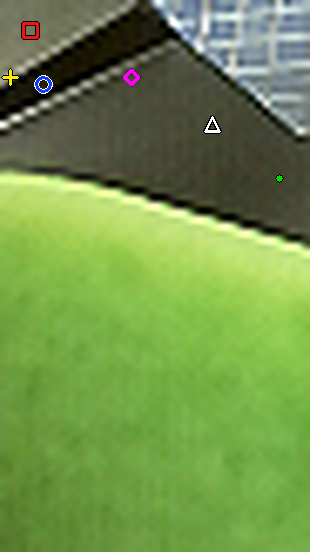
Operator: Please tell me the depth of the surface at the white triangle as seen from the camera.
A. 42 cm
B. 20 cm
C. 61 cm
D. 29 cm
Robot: A. 42 cm
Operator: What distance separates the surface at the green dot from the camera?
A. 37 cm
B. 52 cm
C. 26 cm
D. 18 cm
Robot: A. 37 cm
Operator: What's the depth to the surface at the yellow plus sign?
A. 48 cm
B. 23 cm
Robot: A. 48 cm
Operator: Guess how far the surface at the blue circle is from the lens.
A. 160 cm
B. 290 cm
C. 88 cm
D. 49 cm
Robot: D. 49 cm
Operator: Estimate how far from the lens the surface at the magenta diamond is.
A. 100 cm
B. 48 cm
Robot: B. 48 cm
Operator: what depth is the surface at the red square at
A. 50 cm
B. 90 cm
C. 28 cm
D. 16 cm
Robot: A. 50 cm
